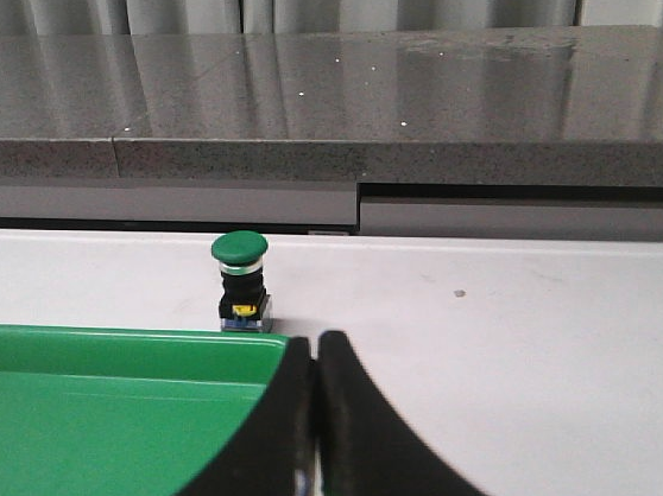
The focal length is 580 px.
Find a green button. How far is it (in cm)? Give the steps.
Position in the image: (239, 247)
Edges: (212, 254), (266, 241)
Size in pixels = √((266 − 212)² + (254 − 241)²) = 56 px
Physical size ≈ 3.7 cm
Depth = focal length × physical size / size in pixels = 580 × 3.7 / 56 = 38.3 cm
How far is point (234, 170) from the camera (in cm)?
53.2
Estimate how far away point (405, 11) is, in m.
1.062
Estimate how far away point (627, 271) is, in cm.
48.8
